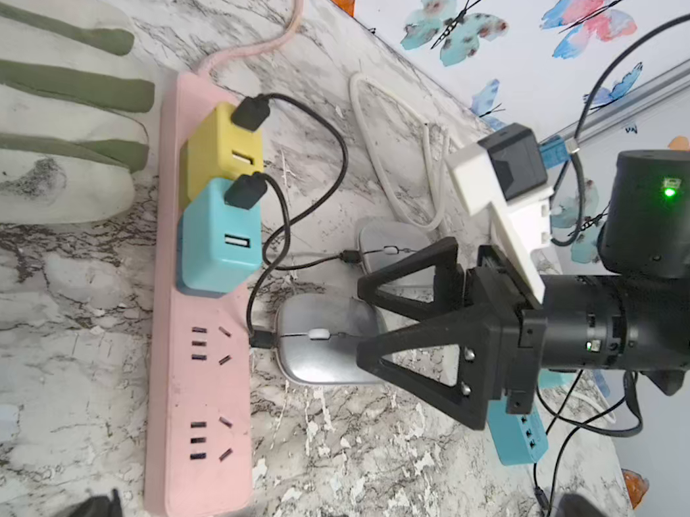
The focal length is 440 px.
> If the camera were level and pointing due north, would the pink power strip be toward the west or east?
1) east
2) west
2) west
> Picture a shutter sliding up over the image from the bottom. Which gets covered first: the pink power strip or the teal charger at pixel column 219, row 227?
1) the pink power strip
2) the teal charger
1) the pink power strip
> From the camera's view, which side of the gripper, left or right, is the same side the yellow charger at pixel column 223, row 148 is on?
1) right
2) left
2) left
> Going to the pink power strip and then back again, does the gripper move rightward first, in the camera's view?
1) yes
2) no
2) no
